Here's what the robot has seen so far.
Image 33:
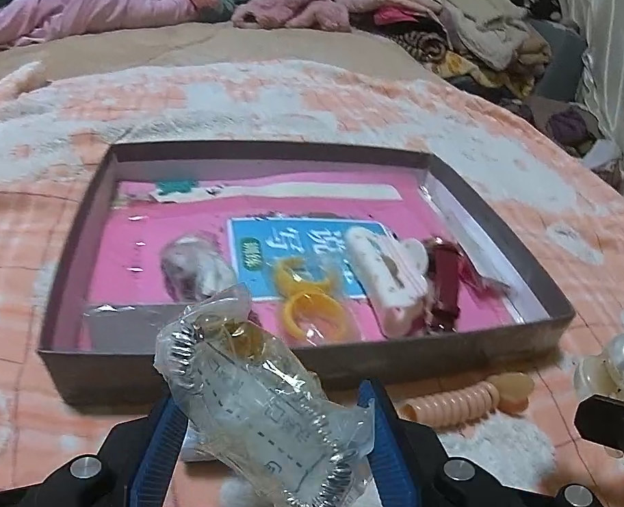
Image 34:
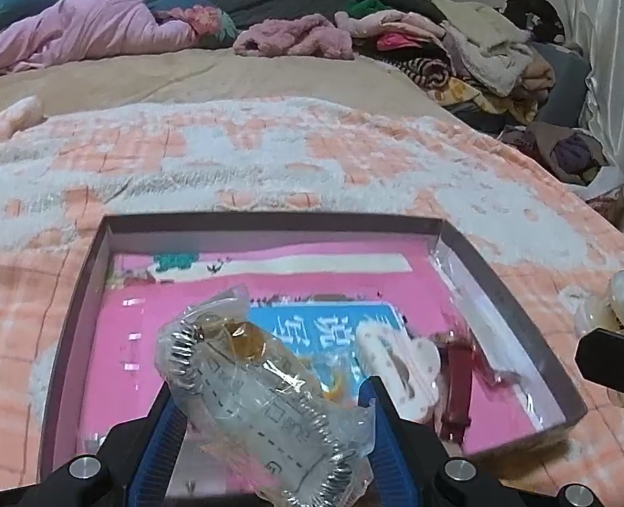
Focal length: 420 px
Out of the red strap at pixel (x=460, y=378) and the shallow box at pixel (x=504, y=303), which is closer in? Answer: red strap
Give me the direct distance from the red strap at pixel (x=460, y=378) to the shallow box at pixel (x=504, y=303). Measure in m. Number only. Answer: 0.107
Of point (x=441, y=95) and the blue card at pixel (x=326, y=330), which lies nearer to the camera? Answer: blue card at pixel (x=326, y=330)
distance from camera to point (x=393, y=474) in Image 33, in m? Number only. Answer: 0.081
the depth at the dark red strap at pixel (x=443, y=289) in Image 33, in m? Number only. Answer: 0.239
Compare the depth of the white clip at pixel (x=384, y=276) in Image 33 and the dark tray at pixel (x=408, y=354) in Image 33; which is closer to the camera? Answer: dark tray
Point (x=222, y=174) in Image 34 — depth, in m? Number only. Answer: 0.465
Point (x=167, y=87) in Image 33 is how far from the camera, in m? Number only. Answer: 0.591
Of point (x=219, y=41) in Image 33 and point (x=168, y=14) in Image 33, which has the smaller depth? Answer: point (x=219, y=41) in Image 33
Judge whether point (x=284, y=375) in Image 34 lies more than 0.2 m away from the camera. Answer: No
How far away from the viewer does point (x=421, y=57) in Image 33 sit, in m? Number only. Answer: 1.516
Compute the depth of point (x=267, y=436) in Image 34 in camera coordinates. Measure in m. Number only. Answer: 0.095
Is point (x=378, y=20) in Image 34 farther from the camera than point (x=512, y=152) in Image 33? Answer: Yes
